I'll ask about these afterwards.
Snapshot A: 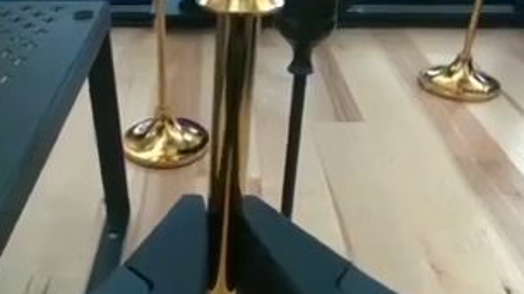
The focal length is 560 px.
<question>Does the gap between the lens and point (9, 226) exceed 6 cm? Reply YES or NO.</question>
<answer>YES</answer>
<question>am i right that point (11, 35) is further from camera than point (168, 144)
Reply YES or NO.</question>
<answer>NO</answer>
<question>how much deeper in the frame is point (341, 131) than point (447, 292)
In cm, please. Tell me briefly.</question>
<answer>Around 14.9 cm, I think.</answer>
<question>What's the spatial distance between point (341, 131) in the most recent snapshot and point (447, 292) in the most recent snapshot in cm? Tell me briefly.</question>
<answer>17.9 cm or so.</answer>
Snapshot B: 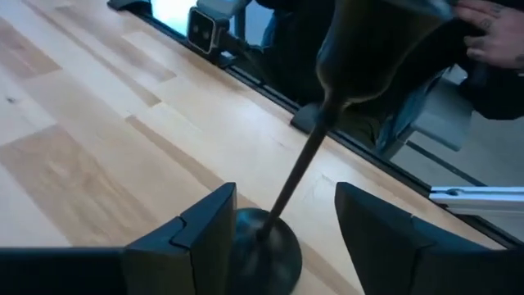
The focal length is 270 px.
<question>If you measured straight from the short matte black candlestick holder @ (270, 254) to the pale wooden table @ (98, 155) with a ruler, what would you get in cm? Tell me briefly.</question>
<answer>Estimated: 16.7 cm.</answer>
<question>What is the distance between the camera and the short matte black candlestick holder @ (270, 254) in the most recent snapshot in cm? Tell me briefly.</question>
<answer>About 18.0 cm from the camera.</answer>
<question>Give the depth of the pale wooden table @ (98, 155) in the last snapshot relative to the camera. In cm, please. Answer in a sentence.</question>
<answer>The pale wooden table @ (98, 155) in the last snapshot sits about 22.5 cm away.</answer>
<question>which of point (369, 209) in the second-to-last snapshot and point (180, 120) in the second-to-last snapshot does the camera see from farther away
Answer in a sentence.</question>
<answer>Point (180, 120) in the second-to-last snapshot lies farther out.</answer>
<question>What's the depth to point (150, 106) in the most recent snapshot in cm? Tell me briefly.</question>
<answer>About 28.0 cm.</answer>
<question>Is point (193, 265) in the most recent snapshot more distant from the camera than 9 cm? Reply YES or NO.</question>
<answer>NO</answer>
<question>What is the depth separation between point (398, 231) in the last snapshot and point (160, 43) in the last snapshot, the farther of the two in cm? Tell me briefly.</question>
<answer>Approximately 30.4 cm.</answer>
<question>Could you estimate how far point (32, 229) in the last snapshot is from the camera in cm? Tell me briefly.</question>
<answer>Roughly 17.5 cm from the viewpoint.</answer>
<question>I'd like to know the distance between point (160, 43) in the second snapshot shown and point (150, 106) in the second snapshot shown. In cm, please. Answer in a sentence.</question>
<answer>I get 13.8 cm.</answer>
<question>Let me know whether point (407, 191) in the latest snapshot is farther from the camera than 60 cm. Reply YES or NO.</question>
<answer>NO</answer>
